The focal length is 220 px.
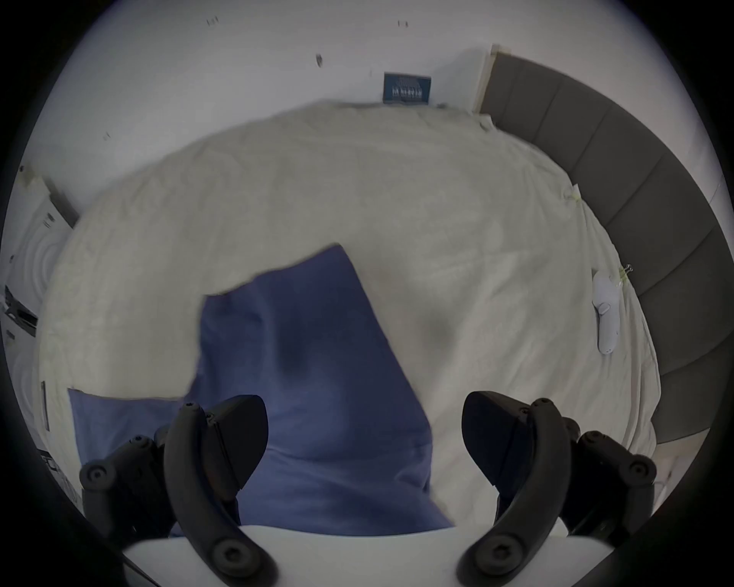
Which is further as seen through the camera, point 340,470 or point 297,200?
point 297,200

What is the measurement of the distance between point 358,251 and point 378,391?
0.144m

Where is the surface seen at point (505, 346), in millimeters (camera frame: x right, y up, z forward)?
(140, -53, 188)

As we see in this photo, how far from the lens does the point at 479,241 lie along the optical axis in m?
0.241

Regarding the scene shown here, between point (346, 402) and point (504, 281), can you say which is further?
point (504, 281)

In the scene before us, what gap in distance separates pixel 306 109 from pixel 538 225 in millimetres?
698

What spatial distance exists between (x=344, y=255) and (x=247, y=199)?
0.646 ft

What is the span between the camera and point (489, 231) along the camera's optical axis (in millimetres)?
249

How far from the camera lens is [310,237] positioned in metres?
0.242

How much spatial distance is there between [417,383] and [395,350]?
0.036 metres

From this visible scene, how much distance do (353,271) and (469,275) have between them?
125 mm

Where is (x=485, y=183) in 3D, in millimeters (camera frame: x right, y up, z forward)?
(196, 184, 296)

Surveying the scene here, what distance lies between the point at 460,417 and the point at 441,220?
0.732ft

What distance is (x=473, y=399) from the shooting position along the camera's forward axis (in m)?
0.093

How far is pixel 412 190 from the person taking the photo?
0.282 meters

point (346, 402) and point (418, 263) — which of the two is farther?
point (418, 263)

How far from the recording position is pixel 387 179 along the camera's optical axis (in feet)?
0.963

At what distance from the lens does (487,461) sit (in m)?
0.064

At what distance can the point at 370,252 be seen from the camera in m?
0.232

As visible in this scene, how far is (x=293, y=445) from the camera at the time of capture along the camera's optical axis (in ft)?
0.468

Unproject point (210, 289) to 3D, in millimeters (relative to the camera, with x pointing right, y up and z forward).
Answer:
(-181, 6, 210)

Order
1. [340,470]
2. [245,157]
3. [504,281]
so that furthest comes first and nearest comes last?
[245,157]
[504,281]
[340,470]

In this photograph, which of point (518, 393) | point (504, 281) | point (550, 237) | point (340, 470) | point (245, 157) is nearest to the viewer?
point (340, 470)
